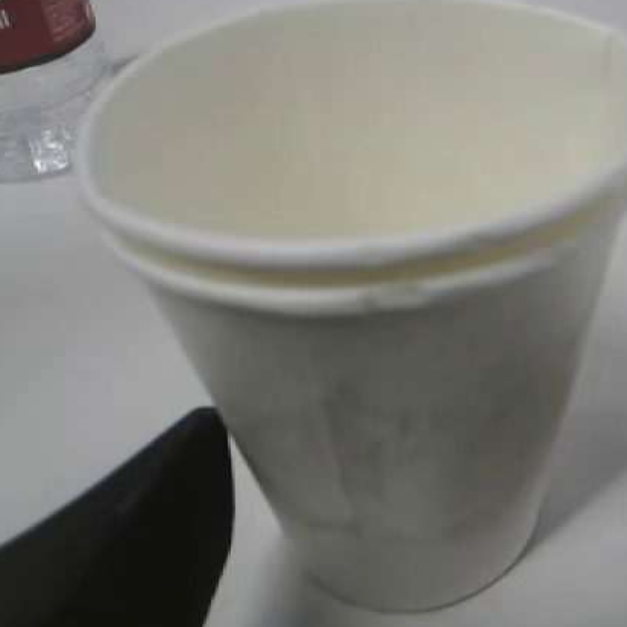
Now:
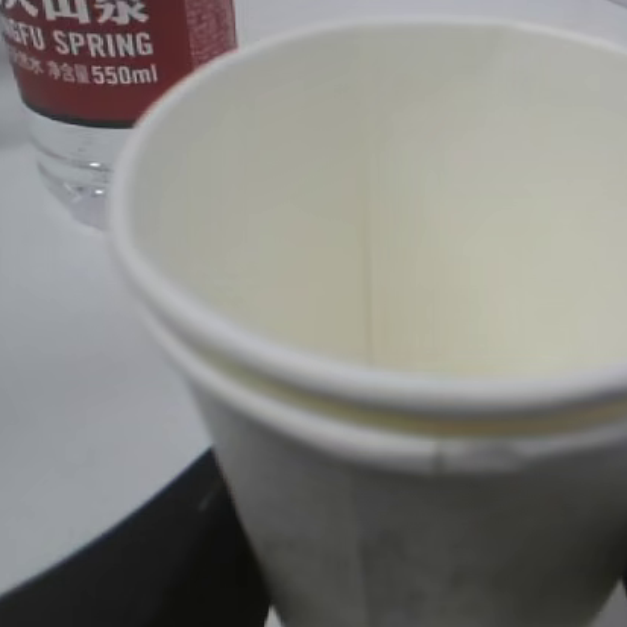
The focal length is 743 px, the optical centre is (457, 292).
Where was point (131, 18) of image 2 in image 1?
out of view
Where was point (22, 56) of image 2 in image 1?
out of view
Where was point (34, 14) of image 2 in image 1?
out of view
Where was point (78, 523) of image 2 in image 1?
[9, 423]
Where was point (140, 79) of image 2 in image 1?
out of view
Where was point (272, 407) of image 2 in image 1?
moved
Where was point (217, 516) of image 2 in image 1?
on the gripper
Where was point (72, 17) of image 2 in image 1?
out of view
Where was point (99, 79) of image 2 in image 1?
out of view
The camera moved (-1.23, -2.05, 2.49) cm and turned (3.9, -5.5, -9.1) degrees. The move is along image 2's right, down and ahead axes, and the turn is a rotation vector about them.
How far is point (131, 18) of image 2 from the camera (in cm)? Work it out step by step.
In image 1: out of view, so can't triangulate
Estimated depth ≈ 19.2 cm
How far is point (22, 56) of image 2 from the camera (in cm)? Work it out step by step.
In image 1: out of view, so can't triangulate
Estimated depth ≈ 19.9 cm
